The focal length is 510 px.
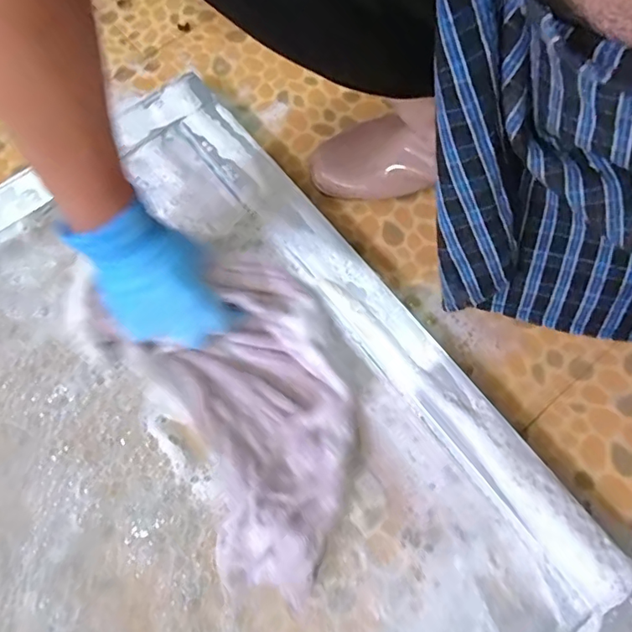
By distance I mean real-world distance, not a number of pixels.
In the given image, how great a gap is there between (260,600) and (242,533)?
56 mm

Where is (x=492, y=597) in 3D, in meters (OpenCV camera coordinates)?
(0.142, 0.227, 0.413)

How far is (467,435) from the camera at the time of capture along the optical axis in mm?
439

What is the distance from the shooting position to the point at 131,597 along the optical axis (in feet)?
1.359

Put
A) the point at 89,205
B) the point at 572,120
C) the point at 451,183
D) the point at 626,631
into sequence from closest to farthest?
the point at 572,120, the point at 451,183, the point at 89,205, the point at 626,631

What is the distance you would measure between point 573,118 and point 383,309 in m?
0.252

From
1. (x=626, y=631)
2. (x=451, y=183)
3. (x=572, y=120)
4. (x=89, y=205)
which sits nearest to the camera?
(x=572, y=120)

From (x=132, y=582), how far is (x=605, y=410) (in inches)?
17.30

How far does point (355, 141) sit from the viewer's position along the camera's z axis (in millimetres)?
530

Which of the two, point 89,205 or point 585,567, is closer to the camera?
point 89,205

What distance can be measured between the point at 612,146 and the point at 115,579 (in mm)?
459

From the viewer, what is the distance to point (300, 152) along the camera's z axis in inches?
22.43

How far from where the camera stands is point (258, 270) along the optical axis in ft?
1.592

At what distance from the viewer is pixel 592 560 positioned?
0.400 metres

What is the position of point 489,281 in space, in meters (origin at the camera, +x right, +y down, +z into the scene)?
(0.116, -0.023, 0.345)

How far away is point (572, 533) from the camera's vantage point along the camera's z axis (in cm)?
40.5

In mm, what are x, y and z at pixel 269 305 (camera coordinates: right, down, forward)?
(-43, -10, 470)

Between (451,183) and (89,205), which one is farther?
(89,205)

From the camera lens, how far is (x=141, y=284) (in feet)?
1.325

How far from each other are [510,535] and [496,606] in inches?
2.18

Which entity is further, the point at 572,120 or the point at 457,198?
the point at 457,198

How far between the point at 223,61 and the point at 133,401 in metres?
0.418

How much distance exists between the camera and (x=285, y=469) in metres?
0.436
